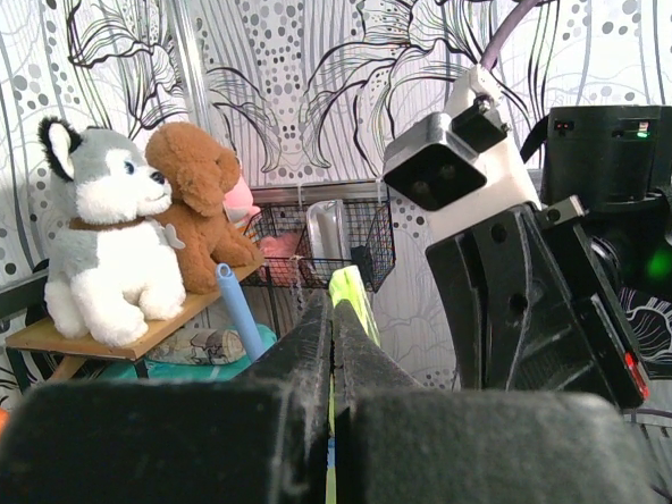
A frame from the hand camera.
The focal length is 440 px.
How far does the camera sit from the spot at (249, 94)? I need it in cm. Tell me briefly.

The depth of the spot at (249, 94) is 83.9 cm.

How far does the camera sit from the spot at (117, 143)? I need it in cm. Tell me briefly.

The z-distance from the camera to the spot at (117, 143) is 47.0 cm.

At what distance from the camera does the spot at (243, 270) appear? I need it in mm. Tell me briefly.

In this image, the depth of the spot at (243, 270) is roughly 665 mm.

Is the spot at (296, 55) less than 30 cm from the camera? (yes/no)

no

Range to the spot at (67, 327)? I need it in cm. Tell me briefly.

The camera sees the spot at (67, 327) at a depth of 48.6 cm.

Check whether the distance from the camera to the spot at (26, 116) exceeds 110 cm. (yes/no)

no

